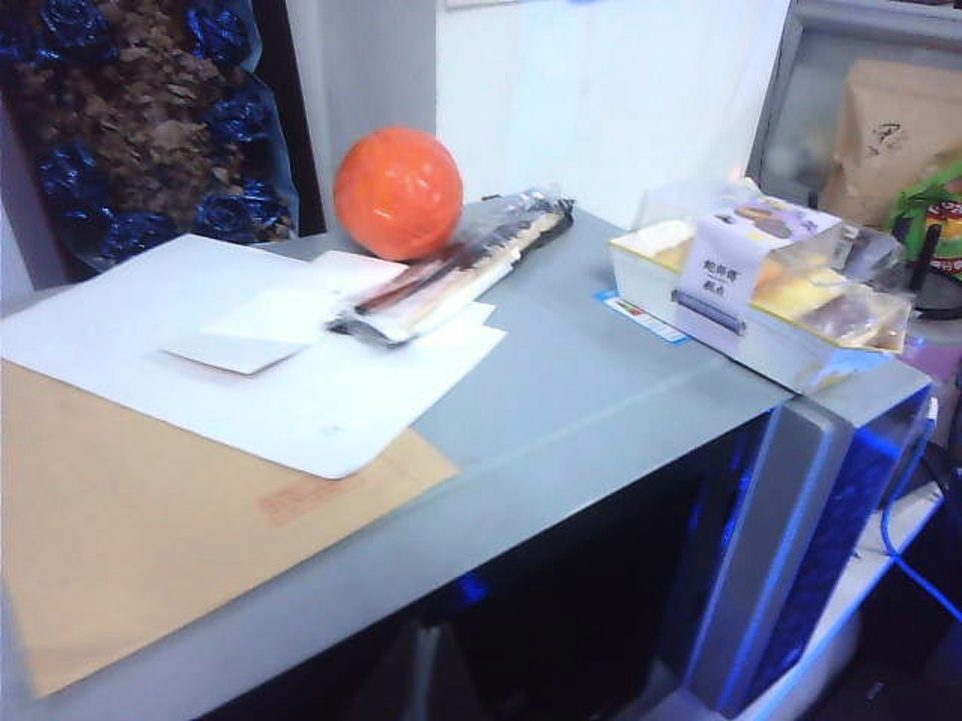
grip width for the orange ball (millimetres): 72
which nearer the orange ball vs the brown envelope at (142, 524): brown envelope
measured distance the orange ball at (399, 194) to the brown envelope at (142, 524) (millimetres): 212
